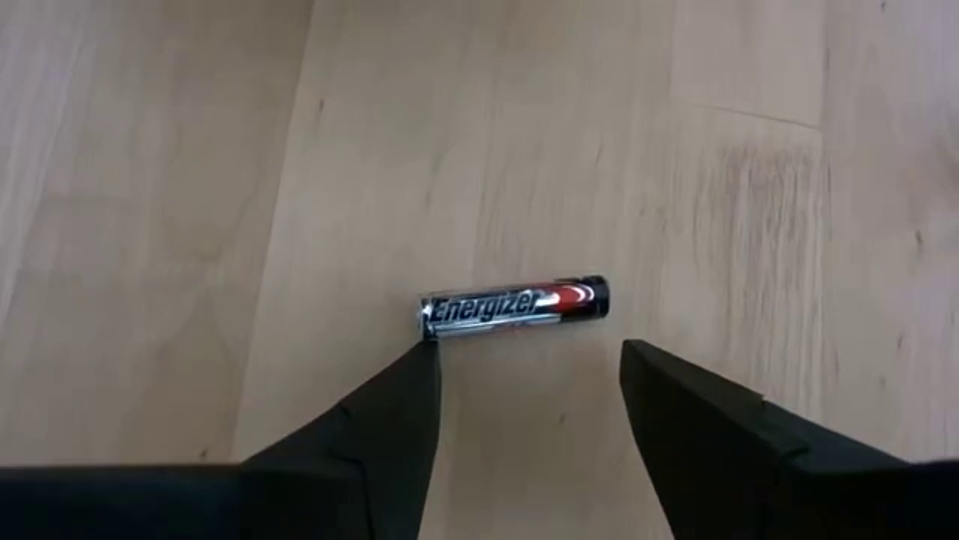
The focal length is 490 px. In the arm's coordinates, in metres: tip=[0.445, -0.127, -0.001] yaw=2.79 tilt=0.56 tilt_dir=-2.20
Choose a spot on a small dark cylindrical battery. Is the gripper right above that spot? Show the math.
Small dark cylindrical battery: pixel (571, 299)
Where the gripper would land: (525, 354)
Error right in the image ≈ 0.009 m
Error up in the image ≈ 0.013 m
Image right, in the arm's axes = (cos(yaw), sin(yaw)) = (cos(2.79), sin(2.79)) = (-0.939, 0.344)
Image up, in the arm's axes = (-sin(yaw), cos(yaw)) = (-0.344, -0.939)
Move = error right × image right + error up × image up = 0.009 × (-0.939, 0.344) + 0.013 × (-0.344, -0.939) = (-0.013, -0.009) m
New position = tip + move = (0.445, -0.127) + (-0.013, -0.009) = (0.432, -0.136) m
Length of the move = √((-0.013)² + (-0.009)²) = 0.016 m
Lined up (within 0.02 m)? 0.016 < 0.02, so yes
